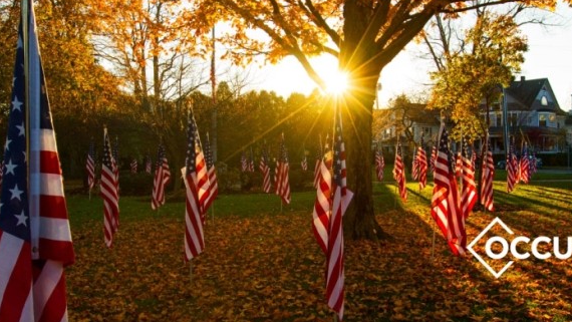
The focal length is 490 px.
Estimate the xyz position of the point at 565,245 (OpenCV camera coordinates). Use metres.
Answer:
(6.80, 2.05, 12.10)

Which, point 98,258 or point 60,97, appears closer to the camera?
point 98,258

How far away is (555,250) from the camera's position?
11057 mm

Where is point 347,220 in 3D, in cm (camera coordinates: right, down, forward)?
(155, 149, 1244)

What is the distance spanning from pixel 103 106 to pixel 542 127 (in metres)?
59.6

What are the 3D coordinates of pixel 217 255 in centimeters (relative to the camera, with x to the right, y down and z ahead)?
(-158, 217, 1138)

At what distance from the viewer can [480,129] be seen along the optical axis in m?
20.7

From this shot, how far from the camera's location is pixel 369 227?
487 inches

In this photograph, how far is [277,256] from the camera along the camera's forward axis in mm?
11086

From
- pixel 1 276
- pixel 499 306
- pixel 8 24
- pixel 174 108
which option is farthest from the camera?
pixel 174 108

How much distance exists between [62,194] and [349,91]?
31.2 ft

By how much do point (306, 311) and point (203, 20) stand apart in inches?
353

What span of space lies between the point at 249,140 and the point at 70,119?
18851 mm

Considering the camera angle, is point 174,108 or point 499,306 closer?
point 499,306

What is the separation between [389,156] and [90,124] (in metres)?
42.5

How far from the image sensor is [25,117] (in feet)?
12.2

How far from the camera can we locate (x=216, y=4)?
13.6 m

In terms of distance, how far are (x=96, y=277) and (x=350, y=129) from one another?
665cm

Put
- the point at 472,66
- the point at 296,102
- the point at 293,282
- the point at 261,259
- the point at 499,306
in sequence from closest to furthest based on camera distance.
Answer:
the point at 499,306
the point at 293,282
the point at 261,259
the point at 472,66
the point at 296,102

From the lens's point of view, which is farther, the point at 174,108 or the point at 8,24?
the point at 174,108

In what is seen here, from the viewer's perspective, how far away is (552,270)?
9.48 metres

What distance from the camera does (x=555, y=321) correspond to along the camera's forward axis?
6.61 meters

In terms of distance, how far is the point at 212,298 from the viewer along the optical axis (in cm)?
795
